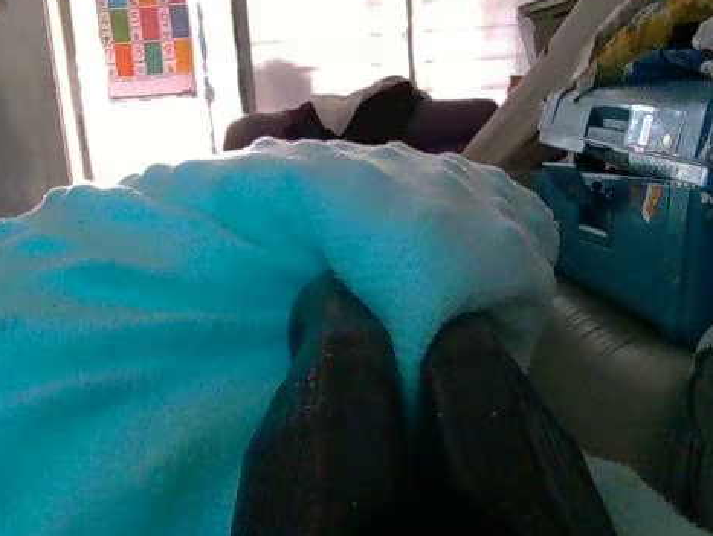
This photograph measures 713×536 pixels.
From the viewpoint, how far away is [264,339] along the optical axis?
10.4 cm

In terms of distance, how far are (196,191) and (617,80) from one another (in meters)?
0.938

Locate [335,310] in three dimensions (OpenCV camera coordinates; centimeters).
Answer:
(-0.3, 0.6, 8.1)

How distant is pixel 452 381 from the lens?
66 millimetres

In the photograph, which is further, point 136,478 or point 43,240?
point 43,240

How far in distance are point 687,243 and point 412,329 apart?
0.622m

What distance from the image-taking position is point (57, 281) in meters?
0.104

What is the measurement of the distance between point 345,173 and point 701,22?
90.5 cm

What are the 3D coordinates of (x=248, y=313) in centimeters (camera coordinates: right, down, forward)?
(-1.8, 0.8, 10.5)

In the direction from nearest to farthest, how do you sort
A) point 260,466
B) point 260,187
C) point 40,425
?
point 260,466, point 40,425, point 260,187

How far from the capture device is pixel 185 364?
97 millimetres

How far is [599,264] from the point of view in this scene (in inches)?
32.20

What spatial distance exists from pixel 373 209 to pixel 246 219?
30 millimetres

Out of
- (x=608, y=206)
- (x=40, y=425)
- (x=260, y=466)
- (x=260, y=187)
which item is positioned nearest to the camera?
(x=260, y=466)

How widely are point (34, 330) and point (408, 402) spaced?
6.0 cm

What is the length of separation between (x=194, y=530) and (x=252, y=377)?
0.083 ft

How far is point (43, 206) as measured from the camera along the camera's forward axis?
12.9 centimetres

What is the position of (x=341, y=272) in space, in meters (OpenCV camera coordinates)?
(-0.002, 0.001, 0.091)

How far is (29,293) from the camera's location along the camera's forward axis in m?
0.101

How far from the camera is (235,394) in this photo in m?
0.095

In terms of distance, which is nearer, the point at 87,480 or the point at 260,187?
the point at 87,480

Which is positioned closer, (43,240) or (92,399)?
(92,399)

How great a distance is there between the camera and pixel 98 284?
0.104 meters
